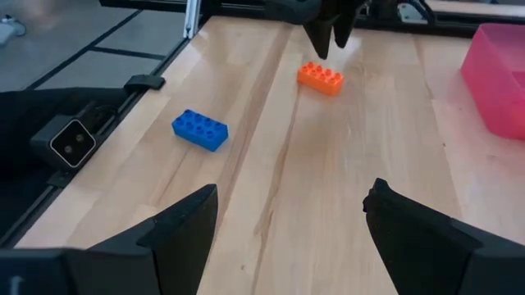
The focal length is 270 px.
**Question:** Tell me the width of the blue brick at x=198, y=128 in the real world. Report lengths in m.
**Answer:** around 0.036 meters

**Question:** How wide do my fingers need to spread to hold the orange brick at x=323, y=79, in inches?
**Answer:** around 1.3 inches

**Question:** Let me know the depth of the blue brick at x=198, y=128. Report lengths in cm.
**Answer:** around 31.5 centimeters

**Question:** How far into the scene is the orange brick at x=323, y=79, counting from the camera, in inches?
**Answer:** around 14.8 inches

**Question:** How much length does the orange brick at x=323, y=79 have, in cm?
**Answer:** around 6.7 centimeters

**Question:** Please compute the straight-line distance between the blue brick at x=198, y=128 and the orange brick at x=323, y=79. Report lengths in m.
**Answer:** around 0.188 meters

